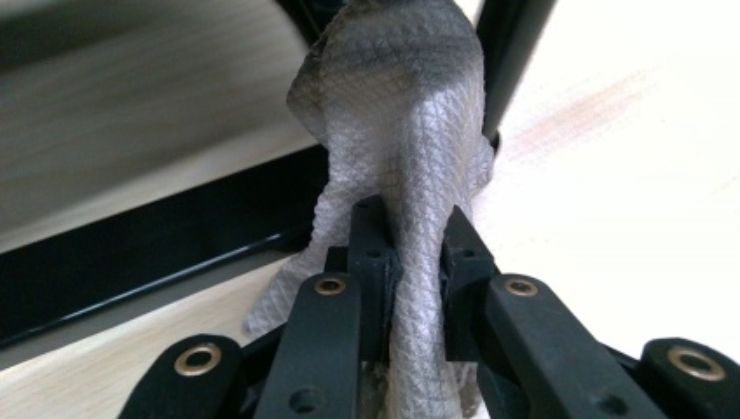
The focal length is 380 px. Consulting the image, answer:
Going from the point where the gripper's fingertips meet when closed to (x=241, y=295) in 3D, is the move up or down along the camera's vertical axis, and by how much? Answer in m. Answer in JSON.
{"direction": "down", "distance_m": 0.020}

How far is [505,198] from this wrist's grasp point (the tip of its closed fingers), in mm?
43

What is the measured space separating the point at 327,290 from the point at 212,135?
99mm

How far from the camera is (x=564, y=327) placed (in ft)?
0.200

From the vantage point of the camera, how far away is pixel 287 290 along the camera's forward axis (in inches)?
3.81

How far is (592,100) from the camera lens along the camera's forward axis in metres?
0.154

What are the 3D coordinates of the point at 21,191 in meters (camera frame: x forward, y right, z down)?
(0.130, -0.120, -0.006)

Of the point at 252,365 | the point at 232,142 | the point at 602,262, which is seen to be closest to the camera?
the point at 252,365

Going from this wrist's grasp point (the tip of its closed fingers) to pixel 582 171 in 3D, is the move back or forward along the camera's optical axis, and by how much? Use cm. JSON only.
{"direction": "forward", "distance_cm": 2.5}

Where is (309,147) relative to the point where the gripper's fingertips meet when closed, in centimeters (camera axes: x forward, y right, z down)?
(2.5, -3.2, -2.9)

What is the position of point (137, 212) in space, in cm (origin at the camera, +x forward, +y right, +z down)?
(12.4, -7.7, 0.1)

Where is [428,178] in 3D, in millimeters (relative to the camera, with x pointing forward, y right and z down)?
(85, 14, -7)

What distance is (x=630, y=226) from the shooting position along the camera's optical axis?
12.7cm

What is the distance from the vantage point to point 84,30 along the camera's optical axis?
16.9cm

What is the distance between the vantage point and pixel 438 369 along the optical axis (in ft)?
0.246

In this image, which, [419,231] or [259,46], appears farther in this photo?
[259,46]

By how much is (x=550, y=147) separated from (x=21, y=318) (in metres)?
0.181

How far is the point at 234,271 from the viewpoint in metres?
0.118

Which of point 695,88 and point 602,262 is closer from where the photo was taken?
point 602,262

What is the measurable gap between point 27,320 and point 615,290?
6.89 inches

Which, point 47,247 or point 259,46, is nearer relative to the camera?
point 47,247

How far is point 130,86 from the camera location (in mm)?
154

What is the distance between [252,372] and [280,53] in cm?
14.0

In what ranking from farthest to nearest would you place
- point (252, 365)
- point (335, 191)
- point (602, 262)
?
1. point (602, 262)
2. point (335, 191)
3. point (252, 365)

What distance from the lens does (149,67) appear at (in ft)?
0.522

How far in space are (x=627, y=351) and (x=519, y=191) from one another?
5.8 centimetres
